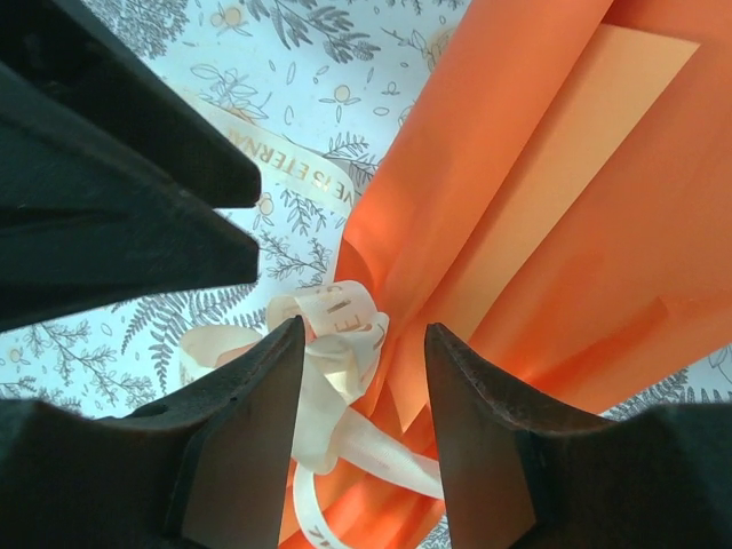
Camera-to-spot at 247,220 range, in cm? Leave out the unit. 26.7
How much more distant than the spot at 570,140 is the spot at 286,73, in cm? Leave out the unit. 10.1
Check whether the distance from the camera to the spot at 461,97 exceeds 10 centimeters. yes
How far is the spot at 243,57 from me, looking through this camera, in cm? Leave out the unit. 27.0
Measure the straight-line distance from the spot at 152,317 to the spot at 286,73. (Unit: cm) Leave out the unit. 17.2
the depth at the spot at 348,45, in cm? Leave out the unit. 25.2
